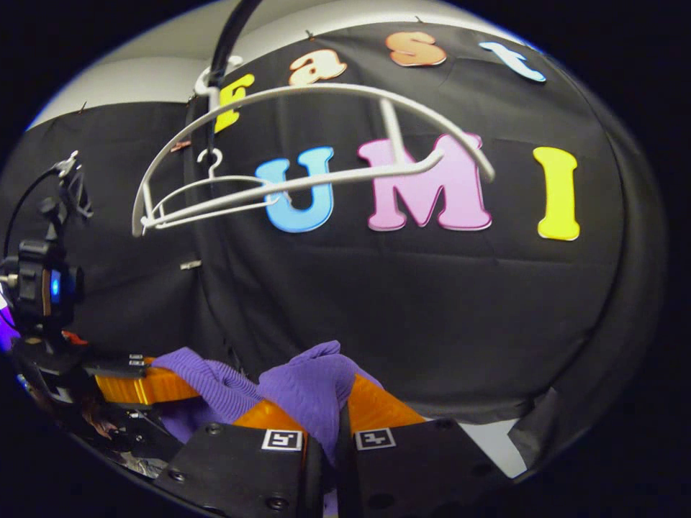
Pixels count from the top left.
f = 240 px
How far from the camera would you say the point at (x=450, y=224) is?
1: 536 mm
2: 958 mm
1
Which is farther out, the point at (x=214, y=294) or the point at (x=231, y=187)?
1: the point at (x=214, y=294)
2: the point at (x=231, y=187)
1
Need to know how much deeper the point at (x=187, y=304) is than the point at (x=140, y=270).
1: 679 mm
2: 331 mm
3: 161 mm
3
